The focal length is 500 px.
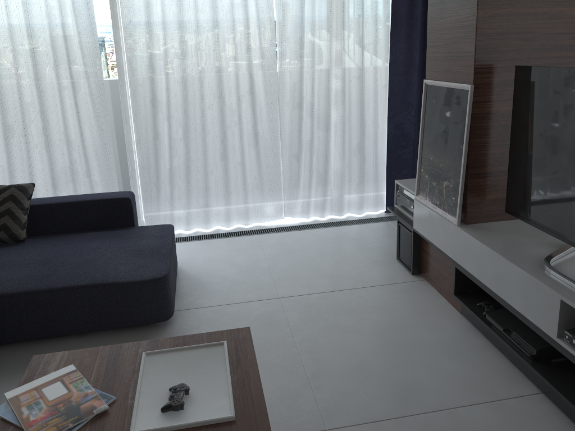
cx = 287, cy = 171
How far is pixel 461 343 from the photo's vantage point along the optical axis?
7.79 feet

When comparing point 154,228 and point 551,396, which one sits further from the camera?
point 154,228

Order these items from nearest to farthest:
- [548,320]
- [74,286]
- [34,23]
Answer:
[548,320], [74,286], [34,23]

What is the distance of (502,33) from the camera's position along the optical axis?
231 cm

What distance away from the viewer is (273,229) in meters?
4.00

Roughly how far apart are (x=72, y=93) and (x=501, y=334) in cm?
318

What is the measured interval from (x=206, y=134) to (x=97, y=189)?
3.08 ft

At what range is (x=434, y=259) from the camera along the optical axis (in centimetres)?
289

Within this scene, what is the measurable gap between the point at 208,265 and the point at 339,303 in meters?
1.01

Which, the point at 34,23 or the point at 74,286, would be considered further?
the point at 34,23

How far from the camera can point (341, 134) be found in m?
4.03

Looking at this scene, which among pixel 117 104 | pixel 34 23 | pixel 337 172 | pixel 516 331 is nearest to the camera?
pixel 516 331

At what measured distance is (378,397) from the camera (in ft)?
6.68

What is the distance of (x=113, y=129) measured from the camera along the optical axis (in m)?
3.86

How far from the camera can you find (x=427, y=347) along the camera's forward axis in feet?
7.73

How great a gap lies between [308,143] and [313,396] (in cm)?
228

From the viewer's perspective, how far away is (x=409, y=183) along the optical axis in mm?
3293

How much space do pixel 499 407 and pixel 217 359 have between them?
1.13 metres

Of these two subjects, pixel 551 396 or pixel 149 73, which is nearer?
pixel 551 396

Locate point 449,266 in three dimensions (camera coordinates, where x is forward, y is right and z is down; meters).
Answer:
(2.72, 0.89, 0.52)

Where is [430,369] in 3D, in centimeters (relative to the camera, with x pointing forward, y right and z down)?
(220, 64, 88)

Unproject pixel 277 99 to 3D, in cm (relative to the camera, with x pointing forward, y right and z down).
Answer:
(388, -8, -56)

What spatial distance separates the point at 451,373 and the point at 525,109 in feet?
3.97
